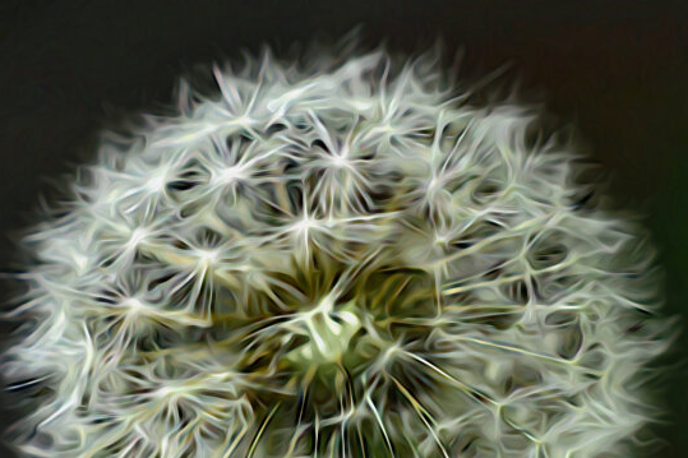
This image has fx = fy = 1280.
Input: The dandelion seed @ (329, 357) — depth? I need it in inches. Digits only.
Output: 3.2
